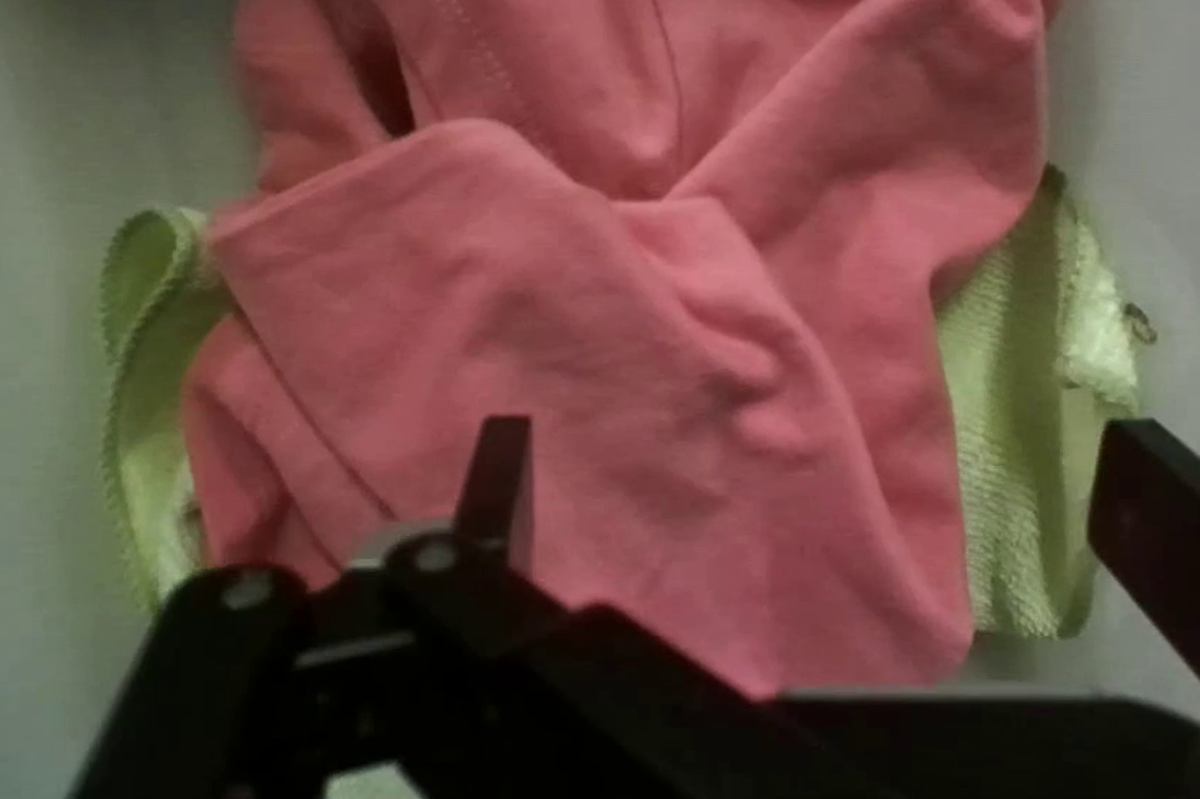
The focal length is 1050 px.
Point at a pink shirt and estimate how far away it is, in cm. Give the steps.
Location: (644, 16)
Opposite edges: (263, 155), (980, 251)
Size in the image = √((980 - 263)² + (251 - 155)²) = 723 px
Physical size ≈ 15.5 cm
Depth = focal length · physical size / size in the image = 1050 · 15.5 / 723 = 22.5 cm
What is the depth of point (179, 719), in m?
0.089
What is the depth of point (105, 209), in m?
0.239
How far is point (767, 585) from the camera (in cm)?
20.2
